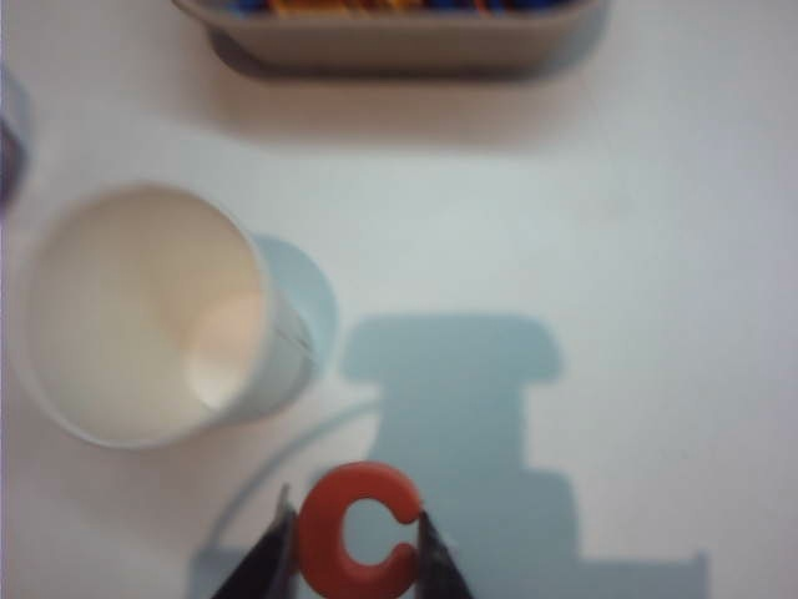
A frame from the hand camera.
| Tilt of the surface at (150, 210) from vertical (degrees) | 13 |
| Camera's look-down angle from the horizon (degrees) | 75 |
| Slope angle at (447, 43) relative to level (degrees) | 74 |
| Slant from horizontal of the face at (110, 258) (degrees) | 81 |
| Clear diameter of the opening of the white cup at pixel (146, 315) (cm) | 6.9 |
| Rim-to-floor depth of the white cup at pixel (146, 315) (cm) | 8.2 |
